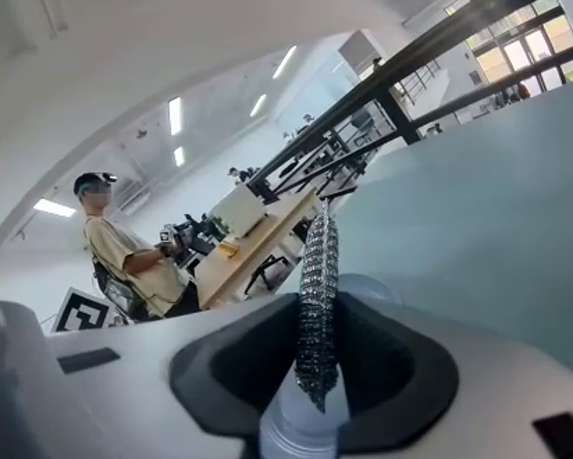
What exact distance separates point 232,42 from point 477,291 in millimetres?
2784

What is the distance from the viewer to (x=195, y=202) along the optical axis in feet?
18.742

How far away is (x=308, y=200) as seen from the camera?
1101mm

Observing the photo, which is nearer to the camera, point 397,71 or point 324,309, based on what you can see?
point 324,309

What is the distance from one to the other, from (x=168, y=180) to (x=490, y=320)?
647.1 cm

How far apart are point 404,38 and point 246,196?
6.471 meters

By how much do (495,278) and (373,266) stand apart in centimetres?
18.4

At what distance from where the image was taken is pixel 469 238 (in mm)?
211

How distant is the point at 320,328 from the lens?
10.1 cm

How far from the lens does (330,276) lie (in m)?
0.107

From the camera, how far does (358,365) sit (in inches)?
3.29

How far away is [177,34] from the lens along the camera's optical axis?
4.946ft

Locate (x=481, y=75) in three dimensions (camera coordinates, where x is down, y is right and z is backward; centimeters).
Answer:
(-415.7, 543.7, -335.0)

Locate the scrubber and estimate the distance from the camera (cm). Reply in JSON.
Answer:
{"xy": [316, 281], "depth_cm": 10.7}

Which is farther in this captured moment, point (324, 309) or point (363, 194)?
point (363, 194)

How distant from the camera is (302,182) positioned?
140.8 centimetres

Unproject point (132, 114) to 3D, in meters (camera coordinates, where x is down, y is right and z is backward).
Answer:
(-0.947, -1.412, -1.520)

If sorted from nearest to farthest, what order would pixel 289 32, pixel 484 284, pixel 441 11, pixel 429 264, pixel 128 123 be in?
pixel 484 284 < pixel 429 264 < pixel 128 123 < pixel 289 32 < pixel 441 11
